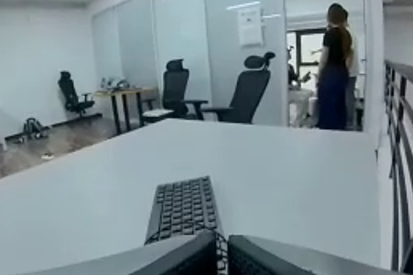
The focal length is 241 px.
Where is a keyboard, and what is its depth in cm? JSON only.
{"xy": [181, 208], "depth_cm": 43.8}
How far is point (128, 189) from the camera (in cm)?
57.4
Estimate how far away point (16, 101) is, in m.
4.001
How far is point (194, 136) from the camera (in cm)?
96.7
